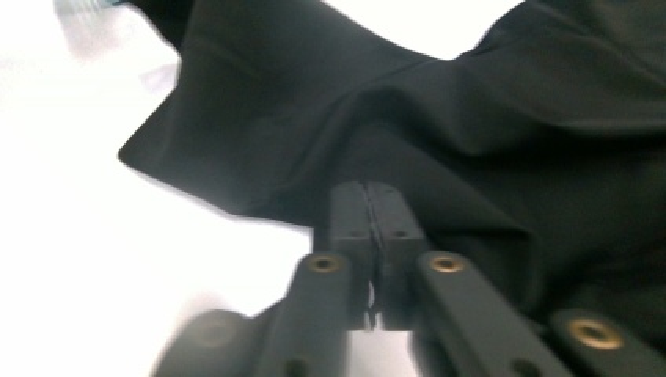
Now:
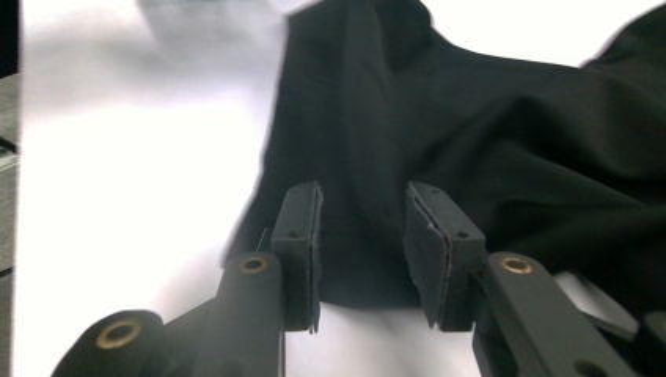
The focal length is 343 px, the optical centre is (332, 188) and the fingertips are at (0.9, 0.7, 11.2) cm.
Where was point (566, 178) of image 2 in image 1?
[417, 156]
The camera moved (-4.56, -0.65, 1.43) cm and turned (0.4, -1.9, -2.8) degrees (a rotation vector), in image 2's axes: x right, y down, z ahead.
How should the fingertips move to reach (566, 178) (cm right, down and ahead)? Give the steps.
Match in image 1: (417, 156)
Lens distortion: small
Without the rotation = (417, 156) rotated by (-0.4, 1.9, 2.8) degrees = (431, 163)
Shift in x = 431 − 566 = -135 px
Pixels from centre = 431 − 332 = 99 px
Depth = (focal length × move right − pixels from centre × move ahead) / shift = (343 × (-4.56) − 99 × 1.43) / (-135) = (-1564.08 − 141.57) / (-135) = -1705.65 / (-135) = 12.6 cm
Right of the camera = (x − centre x) × depth / focal length = (566 − 332) × 12.6 / 343 = 8.6 cm
Down from the camera = (y − centre y) × depth / focal length = (178 − 188) × 12.6 / 343 = -0.4 cm
From the fingertips = (right, down, depth) − fingertips = (8.6, -0.4, 12.6) − (0.9, 0.7, 11.2) = (7.7, -1.1, 1.4) cm
Between the fingers? no
